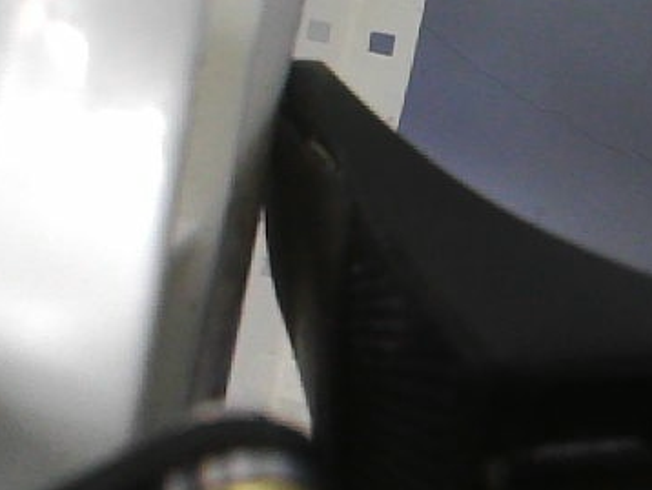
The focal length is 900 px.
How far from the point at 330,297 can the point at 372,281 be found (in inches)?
0.68

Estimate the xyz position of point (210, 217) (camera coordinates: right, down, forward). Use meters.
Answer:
(-0.012, -0.003, 0.094)

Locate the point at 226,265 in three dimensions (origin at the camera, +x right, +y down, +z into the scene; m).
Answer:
(-0.012, 0.002, 0.105)

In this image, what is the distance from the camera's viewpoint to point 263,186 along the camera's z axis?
121mm

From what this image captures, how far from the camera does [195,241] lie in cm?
9.0

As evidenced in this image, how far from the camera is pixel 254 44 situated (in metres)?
0.09

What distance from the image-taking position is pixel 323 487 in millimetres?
67

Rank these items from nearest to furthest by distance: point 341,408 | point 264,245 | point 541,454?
point 541,454, point 341,408, point 264,245

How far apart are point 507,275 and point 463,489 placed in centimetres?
1.7

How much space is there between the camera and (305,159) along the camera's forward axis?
0.10m

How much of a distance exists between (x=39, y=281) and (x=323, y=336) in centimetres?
3.3

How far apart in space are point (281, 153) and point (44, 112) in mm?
41

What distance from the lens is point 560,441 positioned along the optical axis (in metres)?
0.06

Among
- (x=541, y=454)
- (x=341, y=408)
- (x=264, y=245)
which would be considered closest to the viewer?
(x=541, y=454)

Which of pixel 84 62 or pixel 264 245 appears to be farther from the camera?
pixel 264 245

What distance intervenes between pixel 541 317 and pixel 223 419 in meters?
0.02

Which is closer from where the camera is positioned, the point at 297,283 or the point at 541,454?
the point at 541,454

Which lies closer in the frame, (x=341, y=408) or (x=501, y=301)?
(x=501, y=301)

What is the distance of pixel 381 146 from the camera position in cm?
10.0

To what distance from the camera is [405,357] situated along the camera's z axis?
7.2cm

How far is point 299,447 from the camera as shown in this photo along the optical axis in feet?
0.22

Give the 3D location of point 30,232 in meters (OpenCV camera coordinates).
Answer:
(-0.026, -0.001, 0.079)
